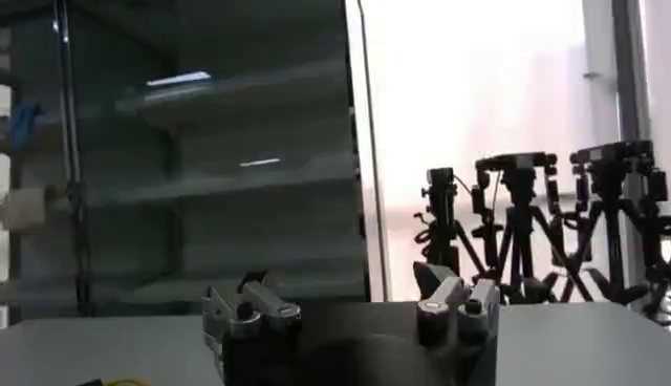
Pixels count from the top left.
Depth check: is the spot at (46, 260) in front of the spot at (645, 185) from the camera's point of view? True or false? False.
Estimate depth: the spot at (241, 57). 1.6 m.
How far from the camera would you say the spot at (581, 266) is? 1.2 m.
What distance is the spot at (135, 199) from the camera at? 1.3 m.
How far into the scene is the spot at (37, 137), counting from the camera? 1.4 m.
Tell me the distance between the spot at (581, 266) and the spot at (135, 199). 1.6 m.
